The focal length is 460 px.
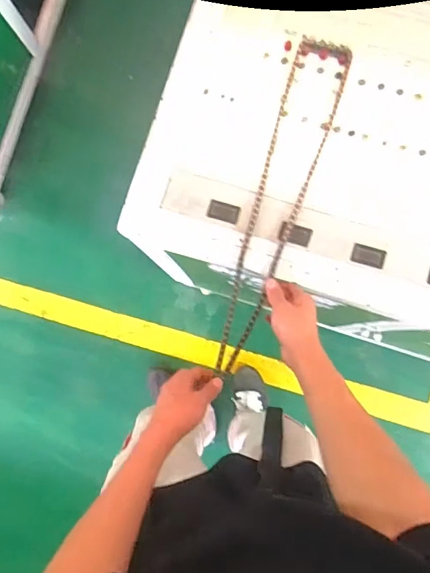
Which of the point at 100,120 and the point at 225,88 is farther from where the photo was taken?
the point at 100,120

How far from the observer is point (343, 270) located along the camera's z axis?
0.688m

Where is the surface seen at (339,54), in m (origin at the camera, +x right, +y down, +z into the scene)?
(0.200, -0.374, 0.734)

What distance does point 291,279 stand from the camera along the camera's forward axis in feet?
2.244

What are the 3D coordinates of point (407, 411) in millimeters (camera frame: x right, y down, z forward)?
(677, 441, 1599)

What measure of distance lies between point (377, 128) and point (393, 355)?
1.021 m

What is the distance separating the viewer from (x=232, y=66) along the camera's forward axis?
74.3 centimetres

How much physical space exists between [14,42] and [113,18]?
38.0cm

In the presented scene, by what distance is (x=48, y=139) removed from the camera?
1.748 m

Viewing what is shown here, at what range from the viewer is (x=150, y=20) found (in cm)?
159.7

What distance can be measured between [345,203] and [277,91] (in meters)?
0.215

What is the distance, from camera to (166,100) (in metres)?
0.737

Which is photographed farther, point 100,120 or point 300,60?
point 100,120

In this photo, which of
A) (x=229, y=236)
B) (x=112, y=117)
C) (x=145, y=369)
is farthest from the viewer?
(x=112, y=117)

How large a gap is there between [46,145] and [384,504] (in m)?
1.737

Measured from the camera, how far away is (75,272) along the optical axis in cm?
177.1

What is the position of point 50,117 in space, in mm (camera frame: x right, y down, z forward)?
(-625, -643, 1734)

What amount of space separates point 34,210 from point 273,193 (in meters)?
1.332

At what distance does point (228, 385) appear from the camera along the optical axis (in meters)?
1.550

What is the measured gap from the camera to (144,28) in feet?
5.287

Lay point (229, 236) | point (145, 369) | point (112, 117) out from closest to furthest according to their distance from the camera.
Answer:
1. point (229, 236)
2. point (145, 369)
3. point (112, 117)

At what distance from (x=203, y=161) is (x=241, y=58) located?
18.5 cm
